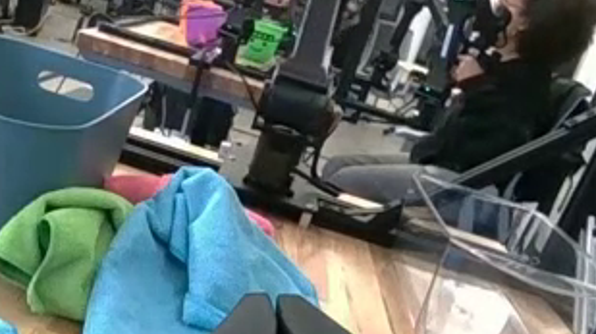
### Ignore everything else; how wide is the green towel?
66 mm

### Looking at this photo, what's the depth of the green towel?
423 mm

